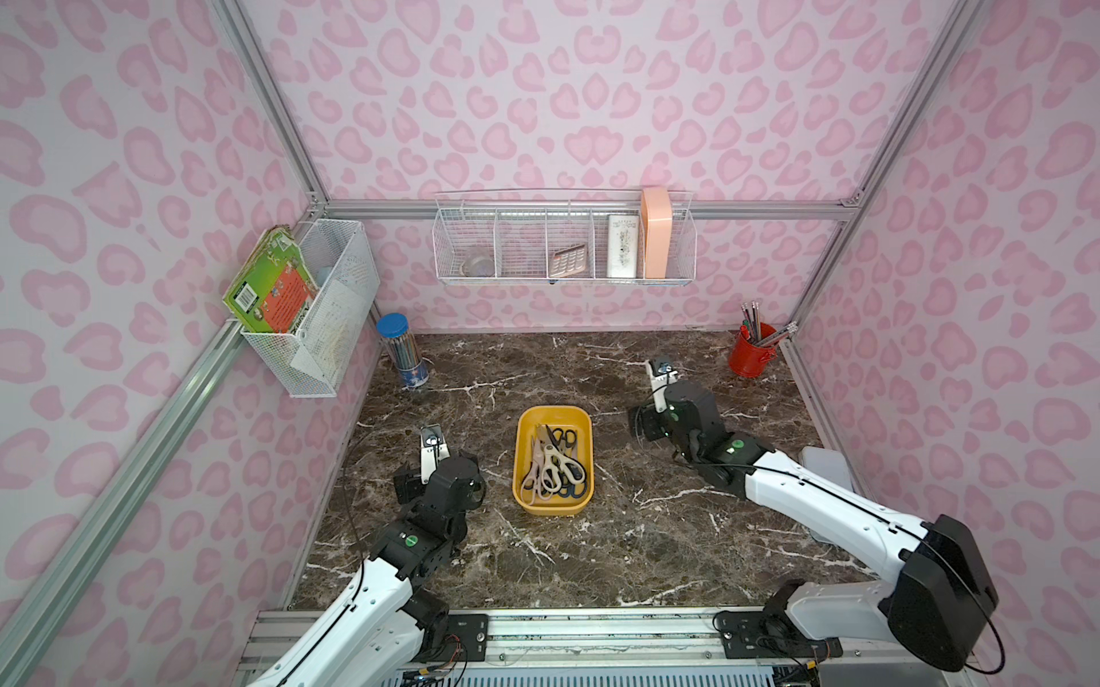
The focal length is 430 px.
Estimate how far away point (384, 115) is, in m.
0.849
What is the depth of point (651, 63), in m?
0.787
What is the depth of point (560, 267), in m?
0.951
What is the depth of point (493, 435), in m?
1.018
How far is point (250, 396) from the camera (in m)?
0.778
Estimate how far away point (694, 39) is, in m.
0.757
